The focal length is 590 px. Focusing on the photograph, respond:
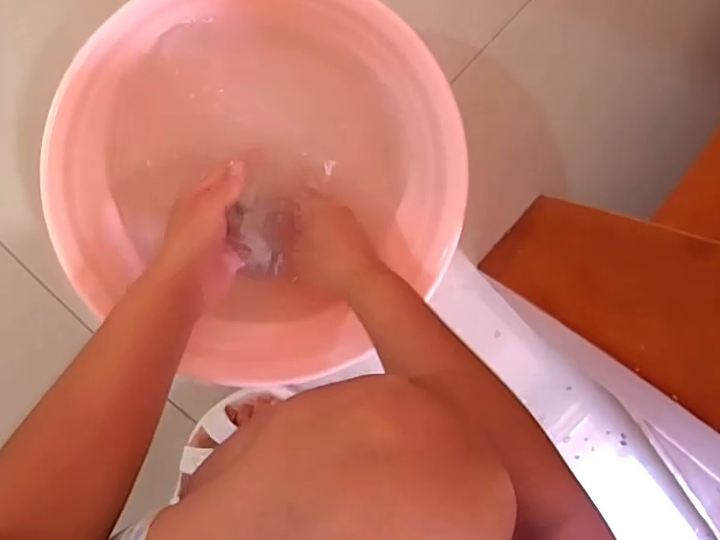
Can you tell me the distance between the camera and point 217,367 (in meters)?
0.447

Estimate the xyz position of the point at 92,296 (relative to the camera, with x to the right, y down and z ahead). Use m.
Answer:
(-0.205, 0.022, 0.418)

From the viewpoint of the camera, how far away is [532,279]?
477mm

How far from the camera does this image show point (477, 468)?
234 mm

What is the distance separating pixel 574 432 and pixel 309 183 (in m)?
0.448

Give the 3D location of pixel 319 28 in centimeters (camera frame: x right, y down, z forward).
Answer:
(-2.8, -18.9, 43.3)

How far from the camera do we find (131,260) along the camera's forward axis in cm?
47.7

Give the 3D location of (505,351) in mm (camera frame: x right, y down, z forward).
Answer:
(156, 86, 606)

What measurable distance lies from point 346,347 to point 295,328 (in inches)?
1.96

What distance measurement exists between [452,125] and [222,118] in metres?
0.186

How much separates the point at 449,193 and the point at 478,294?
16.8cm

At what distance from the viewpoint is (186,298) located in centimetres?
38.1

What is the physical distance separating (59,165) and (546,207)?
1.427ft

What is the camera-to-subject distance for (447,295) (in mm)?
575

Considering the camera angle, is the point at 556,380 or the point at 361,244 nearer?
the point at 361,244

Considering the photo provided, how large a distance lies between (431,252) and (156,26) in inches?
11.13

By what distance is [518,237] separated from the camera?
0.554m

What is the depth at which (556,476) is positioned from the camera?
0.302m

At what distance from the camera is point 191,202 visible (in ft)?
1.315
